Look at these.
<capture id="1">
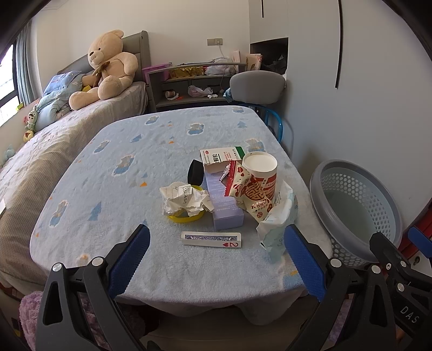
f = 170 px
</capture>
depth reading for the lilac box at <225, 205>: 241 millimeters.
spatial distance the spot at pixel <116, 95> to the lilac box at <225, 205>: 1275 millimeters.
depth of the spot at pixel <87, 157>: 434 millimeters.
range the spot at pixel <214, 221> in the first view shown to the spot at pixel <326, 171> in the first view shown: 289 millimeters.
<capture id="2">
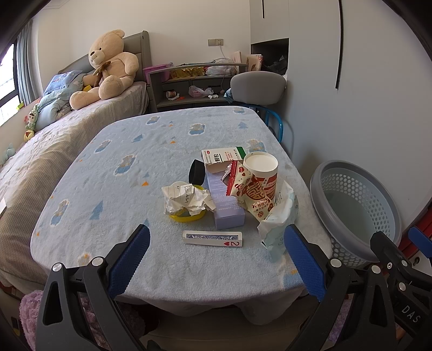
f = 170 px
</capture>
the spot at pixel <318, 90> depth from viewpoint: 578 millimeters.
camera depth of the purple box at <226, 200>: 251 millimeters.
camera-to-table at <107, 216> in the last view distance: 270 millimeters.
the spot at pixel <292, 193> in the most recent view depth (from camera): 215 millimeters.
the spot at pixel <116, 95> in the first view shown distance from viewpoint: 963 millimeters.
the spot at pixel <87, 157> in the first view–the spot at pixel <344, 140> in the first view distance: 932 millimeters.
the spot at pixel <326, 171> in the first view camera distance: 329 millimeters.
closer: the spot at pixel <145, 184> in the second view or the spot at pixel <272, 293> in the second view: The spot at pixel <272, 293> in the second view.
